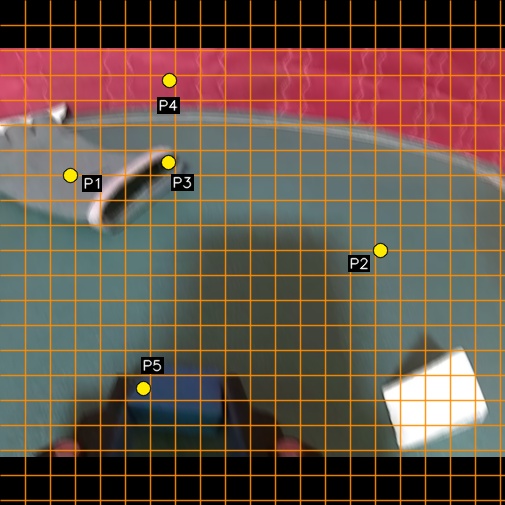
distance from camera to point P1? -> 7.8in
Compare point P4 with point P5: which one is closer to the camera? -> point P5
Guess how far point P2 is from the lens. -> 8.3in
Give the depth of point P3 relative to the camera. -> 8.7in
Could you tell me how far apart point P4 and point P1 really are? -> 7.6in
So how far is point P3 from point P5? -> 6.4in
